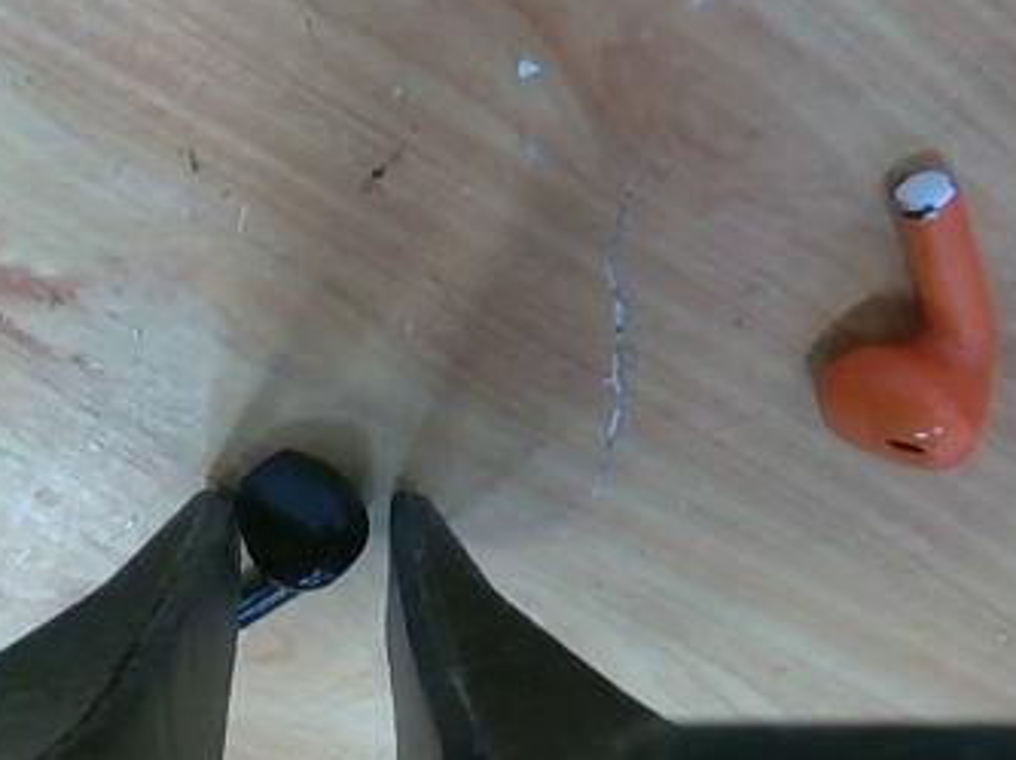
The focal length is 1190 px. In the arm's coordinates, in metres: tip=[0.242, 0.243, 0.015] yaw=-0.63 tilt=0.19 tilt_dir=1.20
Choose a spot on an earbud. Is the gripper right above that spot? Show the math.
Earbud: pixel (904, 401)
Going straight down, the gripper lands at: (311, 526)
Offset right in the image ≈ 0.062 m
Offset up in the image ≈ 0.032 m
Image right, in the arm's axes = (cos(yaw), sin(yaw)) = (cos(-0.63), sin(-0.63)) = (0.808, -0.589)
Image up, in the arm's axes = (-sin(yaw), cos(yaw)) = (0.589, 0.808)
Move = offset right × image right + offset up × image up = 0.062 × (0.808, -0.589) + 0.032 × (0.589, 0.808) = (0.069, -0.011) m
Target = tip + move = (0.242, 0.243) + (0.069, -0.011) = (0.311, 0.232) m
Length of the move = √(0.069² + (-0.011)²) = 0.070 m
Lined up (within 0.02 m)? 0.070 ≥ 0.02, so no
